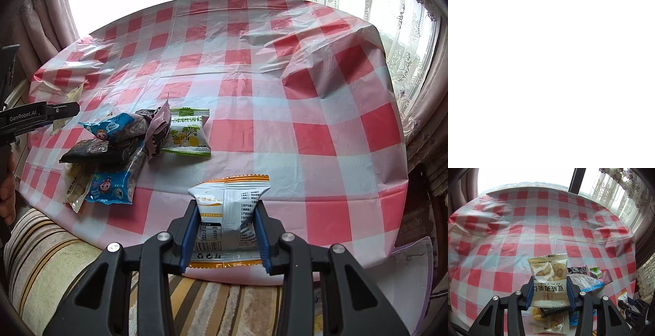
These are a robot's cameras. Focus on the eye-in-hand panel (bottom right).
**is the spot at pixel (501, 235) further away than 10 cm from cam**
Yes

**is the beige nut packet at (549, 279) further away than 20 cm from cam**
No

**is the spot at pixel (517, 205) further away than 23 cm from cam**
Yes

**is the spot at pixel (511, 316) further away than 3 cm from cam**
Yes

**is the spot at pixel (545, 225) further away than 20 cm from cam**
Yes

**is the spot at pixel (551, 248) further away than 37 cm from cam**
No

